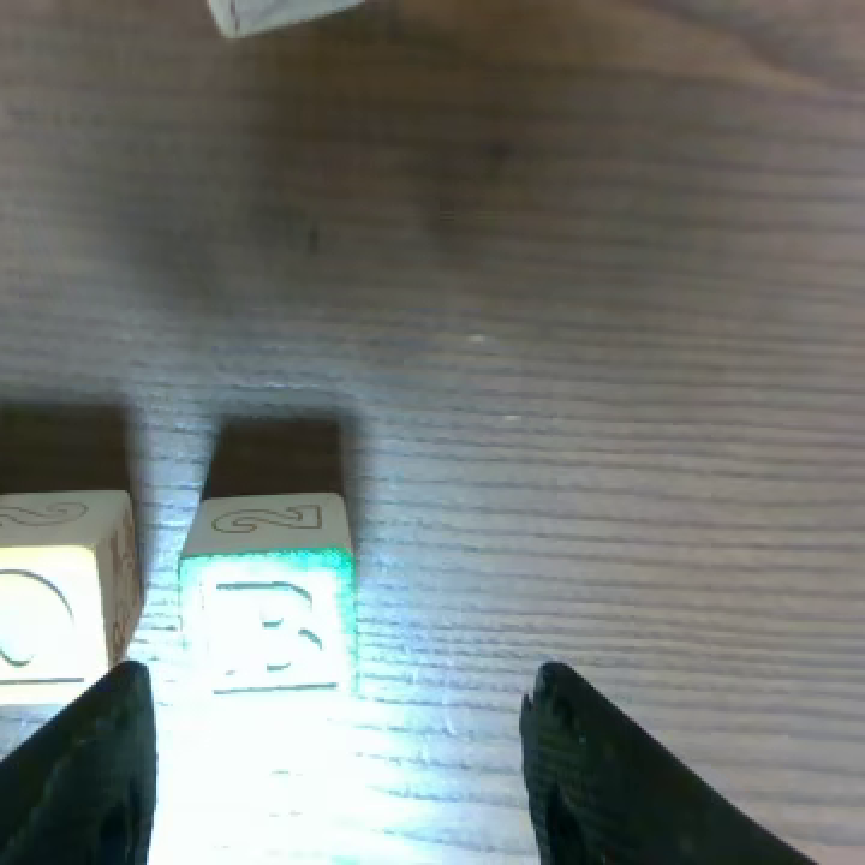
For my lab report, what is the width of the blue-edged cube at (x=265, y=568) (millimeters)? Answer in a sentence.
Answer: To grasp the blue-edged cube at (x=265, y=568), the gripper must open about 29 millimeters.
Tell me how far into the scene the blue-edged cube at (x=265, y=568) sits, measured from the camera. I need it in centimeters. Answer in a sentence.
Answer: The distance from the camera to the blue-edged cube at (x=265, y=568) is 13 centimeters.
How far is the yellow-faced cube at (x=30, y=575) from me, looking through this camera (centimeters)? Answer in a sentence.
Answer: The z-distance from the camera to the yellow-faced cube at (x=30, y=575) is 13 centimeters.
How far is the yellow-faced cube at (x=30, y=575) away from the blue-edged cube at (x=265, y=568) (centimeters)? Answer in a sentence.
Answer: The distance of the yellow-faced cube at (x=30, y=575) from the blue-edged cube at (x=265, y=568) is about 4 centimeters.
